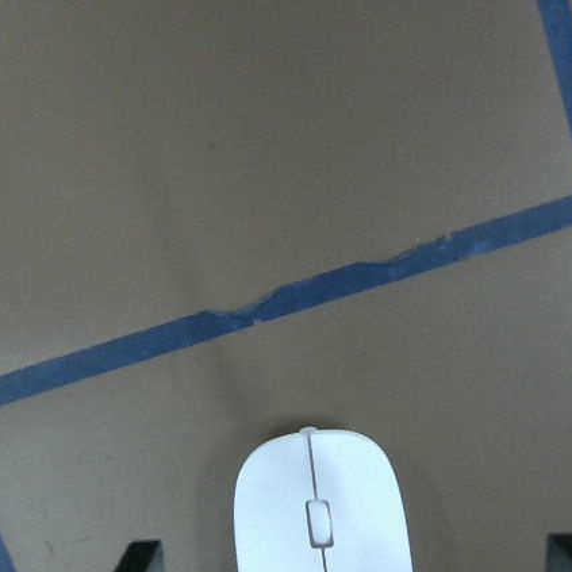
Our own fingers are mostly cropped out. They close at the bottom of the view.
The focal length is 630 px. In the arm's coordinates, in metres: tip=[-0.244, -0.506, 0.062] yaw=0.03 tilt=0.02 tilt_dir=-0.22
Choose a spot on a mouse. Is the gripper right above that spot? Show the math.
Mouse: at (323, 560)
Spot straight below the gripper: (338, 485)
Gap right in the image ≈ -0.006 m
Gap up in the image ≈ -0.025 m
Image right, in the arm's axes = (cos(yaw), sin(yaw)) = (cos(0.03), sin(0.03)) = (1.000, 0.030)
Image up, in the arm's axes = (-sin(yaw), cos(yaw)) = (-0.030, 1.000)
Move = gap right × image right + gap up × image up = -0.006 × (1.000, 0.030) + (-0.025) × (-0.030, 1.000) = (-0.005, -0.025) m
Target = tip + move = (-0.244, -0.506) + (-0.005, -0.025) = (-0.249, -0.531) m
Length of the move = √((-0.005)² + (-0.025)²) = 0.025 m
Lined up (within 0.02 m)? 0.025 ≥ 0.02, so no
